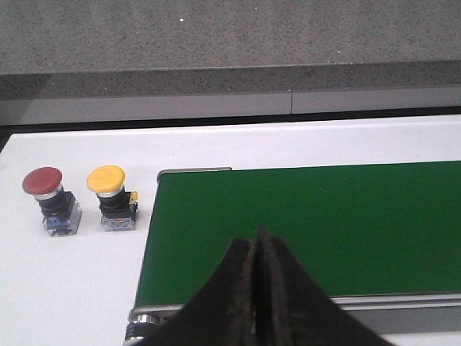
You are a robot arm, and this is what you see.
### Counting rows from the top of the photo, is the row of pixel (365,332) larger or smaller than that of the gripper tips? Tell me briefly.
The row number is larger for pixel (365,332).

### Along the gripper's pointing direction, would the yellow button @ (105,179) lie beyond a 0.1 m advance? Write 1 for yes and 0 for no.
1

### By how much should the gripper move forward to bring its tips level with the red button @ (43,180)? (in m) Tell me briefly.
0.279 m in the pointing direction.

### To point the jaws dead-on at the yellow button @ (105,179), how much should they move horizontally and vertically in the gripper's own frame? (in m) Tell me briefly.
It's 0.149 m to the left and 0.073 m down.

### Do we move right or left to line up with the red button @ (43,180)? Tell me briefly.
Left!

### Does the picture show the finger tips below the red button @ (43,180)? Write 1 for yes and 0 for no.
1.

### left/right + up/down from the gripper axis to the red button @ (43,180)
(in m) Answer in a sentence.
It's 0.210 m to the left and 0.074 m down in the gripper's frame.

